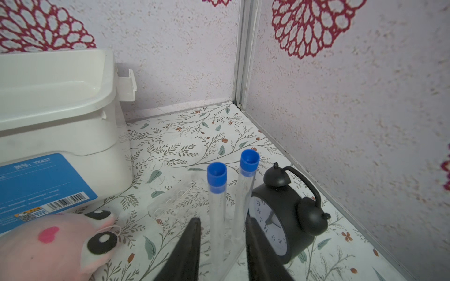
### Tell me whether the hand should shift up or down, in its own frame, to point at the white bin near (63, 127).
up

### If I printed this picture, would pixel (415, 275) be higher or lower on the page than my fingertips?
lower

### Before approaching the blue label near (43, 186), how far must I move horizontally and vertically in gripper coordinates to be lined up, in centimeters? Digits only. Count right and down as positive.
[-22.7, 5.5]

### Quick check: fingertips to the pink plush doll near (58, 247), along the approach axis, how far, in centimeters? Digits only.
3.0

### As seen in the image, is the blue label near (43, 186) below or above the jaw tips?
above

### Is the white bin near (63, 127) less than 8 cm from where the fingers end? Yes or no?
no

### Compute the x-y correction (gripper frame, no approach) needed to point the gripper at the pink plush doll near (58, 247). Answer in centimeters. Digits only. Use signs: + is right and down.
[-15.8, 7.0]

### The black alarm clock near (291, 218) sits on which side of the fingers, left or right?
right

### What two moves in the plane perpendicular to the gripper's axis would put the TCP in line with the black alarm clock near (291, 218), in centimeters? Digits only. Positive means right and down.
[7.7, 6.7]

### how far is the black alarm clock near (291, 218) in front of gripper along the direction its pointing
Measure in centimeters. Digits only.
5.6

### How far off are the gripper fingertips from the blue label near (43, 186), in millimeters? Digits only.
251

